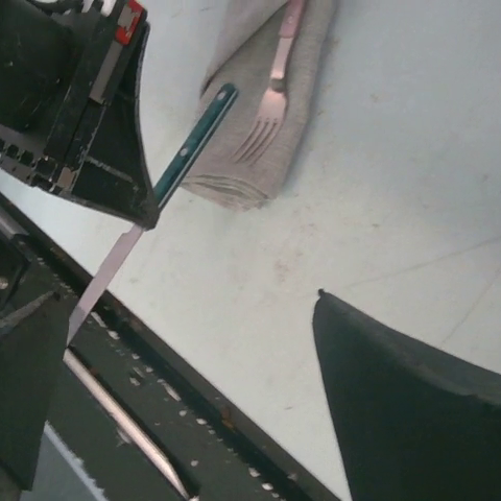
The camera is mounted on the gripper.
- Does reaching the grey napkin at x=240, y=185 mean moving the hand left or right?
A. left
B. right
- B.
- Which direction, left or right, aligns the end effector with the pink handle?
A. left
B. right
- B.
- Could you work out how far sideways the hand has to go to line up with the fork?
A. left by 2.4 in
B. right by 2.4 in
- B.
- What advance is still needed to bring the fingertips level with the pink handle?
A. 5.3 in
B. 2.9 in
C. 1.6 in
D. 9.8 in
- D.
- remaining fingertip advance to the grey napkin?
A. 6.2 in
B. 3.9 in
C. 2.5 in
- A.
- If the hand keeps moving straight where it points, how far until the fingertips are level with the fork?
A. 4.4 in
B. 8.3 in
- B.
